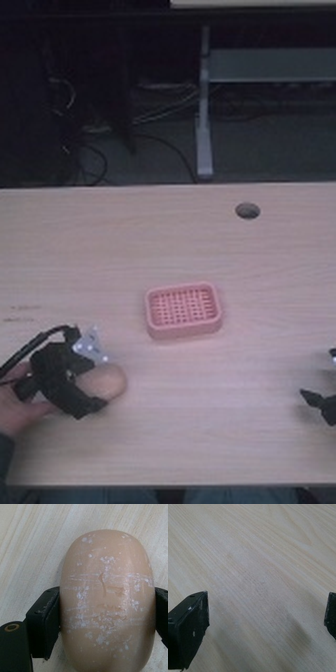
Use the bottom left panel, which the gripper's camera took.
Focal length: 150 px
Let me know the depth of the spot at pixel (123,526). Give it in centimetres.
The depth is 11.4 centimetres.

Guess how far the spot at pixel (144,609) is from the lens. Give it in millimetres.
Roughly 74 millimetres.

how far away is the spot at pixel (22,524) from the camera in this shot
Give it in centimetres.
Somewhere near 12.1 centimetres.

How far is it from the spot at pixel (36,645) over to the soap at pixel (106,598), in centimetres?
Estimated: 3.8 centimetres.

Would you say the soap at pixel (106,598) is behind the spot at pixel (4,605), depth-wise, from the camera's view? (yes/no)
No

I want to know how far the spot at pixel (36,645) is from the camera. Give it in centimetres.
Roughly 7.0 centimetres.

